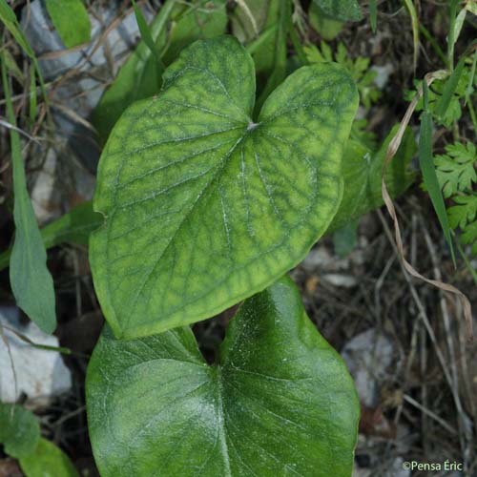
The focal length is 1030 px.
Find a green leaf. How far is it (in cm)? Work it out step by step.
Position in the image: (216, 186)
Edges: (107, 318), (316, 66)
Size in pixels = √((316 - 107)² + (318 - 66)²) = 327 px
Real size ≈ 9.6 cm
Depth = focal length × real size / size in pixels = 1030 × 9.6 / 327 = 30.2 cm
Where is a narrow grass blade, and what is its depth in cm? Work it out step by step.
Position in the image: (430, 171)
Edges: (423, 83), (455, 262)
Size in pixels = √((455 - 423)² + (262 - 83)²) = 182 px
Real size ≈ 5.5 cm
Depth = focal length × real size / size in pixels = 1030 × 5.5 / 182 = 31.1 cm
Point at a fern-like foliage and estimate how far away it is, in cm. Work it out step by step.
Position in the image: (352, 67)
Edges: (308, 45), (380, 93)
Size in pixels = √((380 - 308)² + (93 - 45)²) = 87 px
Real size ≈ 3.3 cm
Depth = focal length × real size / size in pixels = 1030 × 3.3 / 87 = 39.1 cm
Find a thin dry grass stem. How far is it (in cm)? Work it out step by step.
Position in the image: (393, 210)
Edges: (425, 76), (469, 338)
Size in pixels = √((469 - 425)² + (338 - 76)²) = 266 px
Real size ≈ 8.3 cm
Depth = focal length × real size / size in pixels = 1030 × 8.3 / 266 = 32.1 cm
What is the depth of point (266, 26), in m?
0.38
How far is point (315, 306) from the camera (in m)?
0.44
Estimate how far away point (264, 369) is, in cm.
32.3
